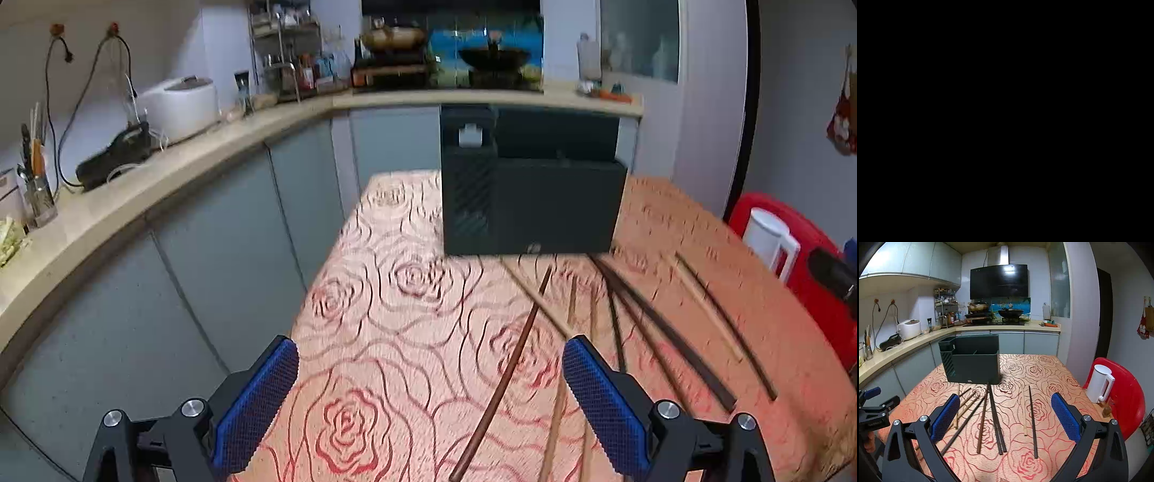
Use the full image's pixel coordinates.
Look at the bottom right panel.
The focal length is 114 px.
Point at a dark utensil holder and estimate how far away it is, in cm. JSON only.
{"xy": [973, 365], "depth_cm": 36.8}
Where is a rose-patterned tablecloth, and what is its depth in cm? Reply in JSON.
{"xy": [1043, 371], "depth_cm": 47.5}
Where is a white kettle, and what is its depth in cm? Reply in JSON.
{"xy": [1099, 383], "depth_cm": 49.6}
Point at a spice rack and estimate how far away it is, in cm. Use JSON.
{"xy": [945, 305], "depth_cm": 130.6}
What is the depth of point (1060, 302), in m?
1.04
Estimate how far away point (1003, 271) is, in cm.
121.4
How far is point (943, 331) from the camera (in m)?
1.04
